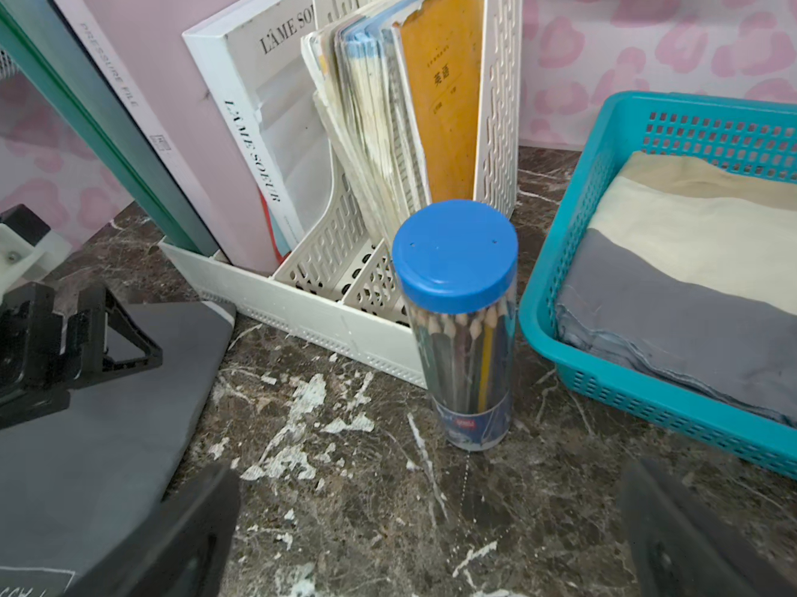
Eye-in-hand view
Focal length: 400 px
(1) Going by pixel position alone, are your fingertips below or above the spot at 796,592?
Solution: Above.
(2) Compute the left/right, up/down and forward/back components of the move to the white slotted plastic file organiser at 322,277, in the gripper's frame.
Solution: Left: 115 mm, down: 130 mm, forward: 327 mm.
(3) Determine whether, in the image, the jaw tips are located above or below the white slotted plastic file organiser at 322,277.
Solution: Below.
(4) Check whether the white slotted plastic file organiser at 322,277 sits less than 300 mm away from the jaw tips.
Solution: No.
